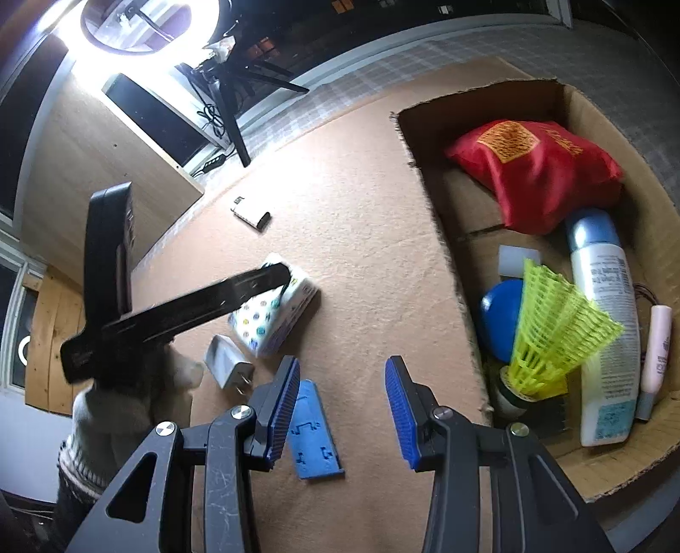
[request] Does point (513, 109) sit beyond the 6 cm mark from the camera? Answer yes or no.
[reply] yes
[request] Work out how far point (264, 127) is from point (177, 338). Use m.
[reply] 0.383
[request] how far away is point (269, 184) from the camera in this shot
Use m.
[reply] 0.305
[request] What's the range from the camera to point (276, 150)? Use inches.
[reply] 13.3
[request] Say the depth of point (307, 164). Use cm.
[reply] 28.3
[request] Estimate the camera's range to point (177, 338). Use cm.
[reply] 30.5
